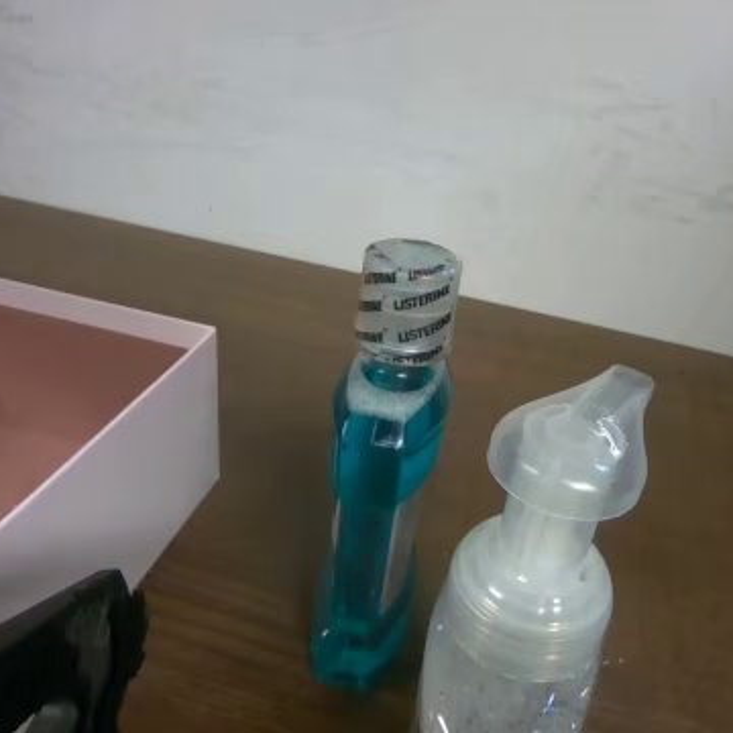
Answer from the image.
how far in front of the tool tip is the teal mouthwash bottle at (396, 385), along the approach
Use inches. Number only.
4.6
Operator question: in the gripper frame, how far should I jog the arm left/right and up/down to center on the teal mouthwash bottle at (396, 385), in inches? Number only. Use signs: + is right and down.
-0.7, 0.9
